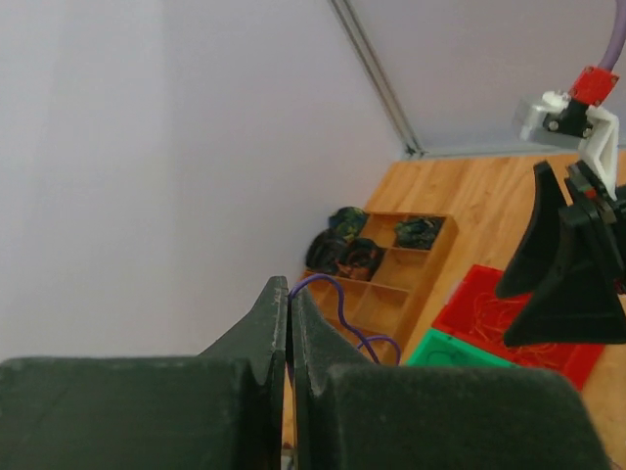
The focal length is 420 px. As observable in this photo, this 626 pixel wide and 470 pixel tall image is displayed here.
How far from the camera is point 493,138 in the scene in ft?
3.147

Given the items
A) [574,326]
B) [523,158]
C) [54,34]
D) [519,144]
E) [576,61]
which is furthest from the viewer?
[519,144]

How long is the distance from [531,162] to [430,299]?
1.123ft

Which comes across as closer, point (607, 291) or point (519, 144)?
point (607, 291)

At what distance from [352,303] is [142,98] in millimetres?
507

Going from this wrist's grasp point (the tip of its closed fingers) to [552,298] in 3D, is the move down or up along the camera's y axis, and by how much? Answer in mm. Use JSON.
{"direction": "down", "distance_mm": 24}

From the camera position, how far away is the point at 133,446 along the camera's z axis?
30 millimetres

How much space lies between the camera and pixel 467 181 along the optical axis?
2.898 ft

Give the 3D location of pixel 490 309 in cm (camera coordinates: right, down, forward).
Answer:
(25.8, 10.9, 62.7)

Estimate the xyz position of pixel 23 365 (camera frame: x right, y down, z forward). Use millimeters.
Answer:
(-24, 11, 33)

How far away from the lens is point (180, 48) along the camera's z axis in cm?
66.4

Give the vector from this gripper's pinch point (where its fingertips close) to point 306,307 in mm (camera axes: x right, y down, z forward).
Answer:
(6, 0, -32)

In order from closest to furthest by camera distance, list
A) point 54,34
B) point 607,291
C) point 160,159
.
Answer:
point 607,291 < point 54,34 < point 160,159

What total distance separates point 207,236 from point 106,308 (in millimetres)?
201

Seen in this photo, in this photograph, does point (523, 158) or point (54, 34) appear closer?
point (54, 34)

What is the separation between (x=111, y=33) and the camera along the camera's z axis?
590 mm

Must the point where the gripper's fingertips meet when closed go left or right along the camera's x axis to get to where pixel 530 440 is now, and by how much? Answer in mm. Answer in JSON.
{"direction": "right", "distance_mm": 24}

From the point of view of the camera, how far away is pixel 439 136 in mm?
1034

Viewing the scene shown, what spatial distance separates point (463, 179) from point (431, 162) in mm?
114

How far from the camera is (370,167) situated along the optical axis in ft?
3.333

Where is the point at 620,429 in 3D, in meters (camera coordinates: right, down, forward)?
(0.344, 0.218, 0.483)

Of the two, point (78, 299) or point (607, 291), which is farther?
point (78, 299)

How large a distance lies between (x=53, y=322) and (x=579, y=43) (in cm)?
93.0

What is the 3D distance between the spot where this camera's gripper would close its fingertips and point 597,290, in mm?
237

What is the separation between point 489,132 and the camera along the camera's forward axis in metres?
0.951

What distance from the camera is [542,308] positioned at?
0.307 meters

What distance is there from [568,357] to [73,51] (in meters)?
0.754
